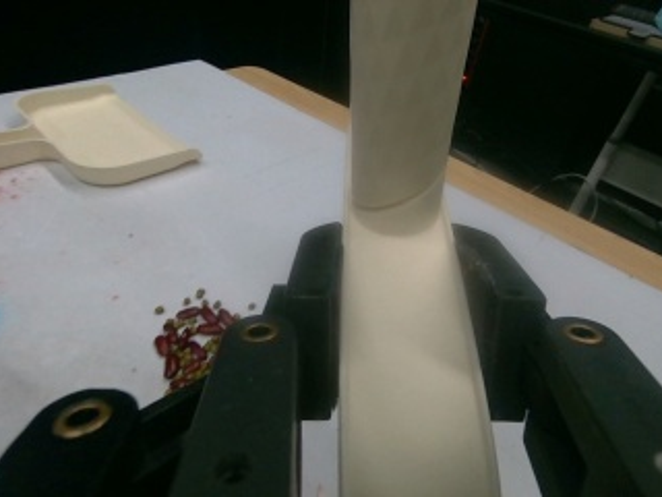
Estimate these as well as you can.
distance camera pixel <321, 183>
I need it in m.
Estimated at 0.429 meters.
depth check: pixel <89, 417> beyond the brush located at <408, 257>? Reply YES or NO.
NO
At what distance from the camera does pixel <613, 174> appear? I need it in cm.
Pixel <613, 174> sits about 146.0 centimeters away.
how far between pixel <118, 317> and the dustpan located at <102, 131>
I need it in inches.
Just about 9.8 inches.
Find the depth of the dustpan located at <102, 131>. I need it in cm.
The depth is 45.0 centimeters.
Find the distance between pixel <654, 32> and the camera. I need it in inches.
Approximately 38.7 inches.
